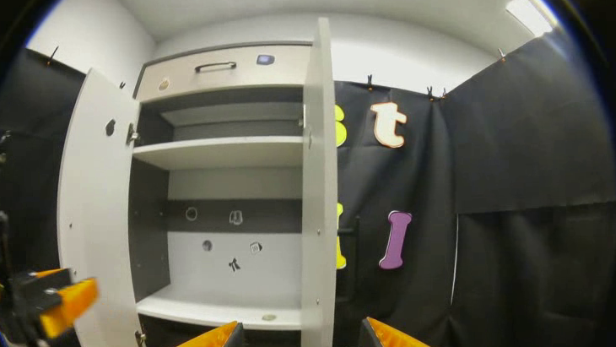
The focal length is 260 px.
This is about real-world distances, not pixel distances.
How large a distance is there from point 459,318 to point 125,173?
148.5 centimetres

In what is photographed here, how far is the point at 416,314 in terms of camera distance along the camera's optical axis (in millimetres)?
950

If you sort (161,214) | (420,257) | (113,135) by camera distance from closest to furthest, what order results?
(113,135) < (161,214) < (420,257)

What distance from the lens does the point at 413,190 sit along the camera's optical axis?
1115mm

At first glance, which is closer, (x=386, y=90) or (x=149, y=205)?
(x=149, y=205)

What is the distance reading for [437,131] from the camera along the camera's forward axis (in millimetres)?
1202

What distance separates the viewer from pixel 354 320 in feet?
3.044

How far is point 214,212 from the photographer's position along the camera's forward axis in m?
0.799

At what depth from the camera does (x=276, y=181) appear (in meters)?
0.843

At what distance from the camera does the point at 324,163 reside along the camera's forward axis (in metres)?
0.293

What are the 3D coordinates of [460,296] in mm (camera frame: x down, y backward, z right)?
(603, -919, 756)

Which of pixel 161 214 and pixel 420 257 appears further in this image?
pixel 420 257

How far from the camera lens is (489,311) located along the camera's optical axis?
2.376 feet

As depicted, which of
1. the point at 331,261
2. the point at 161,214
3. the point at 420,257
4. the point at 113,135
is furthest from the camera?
the point at 420,257

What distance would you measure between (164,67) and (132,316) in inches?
31.94

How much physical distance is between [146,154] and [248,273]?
532 mm

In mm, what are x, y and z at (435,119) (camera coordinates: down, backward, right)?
(-381, -1225, 681)

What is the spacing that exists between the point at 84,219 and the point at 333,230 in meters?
0.507

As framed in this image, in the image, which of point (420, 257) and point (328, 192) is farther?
point (420, 257)

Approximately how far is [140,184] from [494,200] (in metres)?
1.312

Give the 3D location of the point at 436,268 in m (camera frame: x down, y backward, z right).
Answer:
(0.462, -1.015, 0.621)

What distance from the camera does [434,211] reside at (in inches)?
42.83

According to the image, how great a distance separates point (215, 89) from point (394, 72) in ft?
3.650
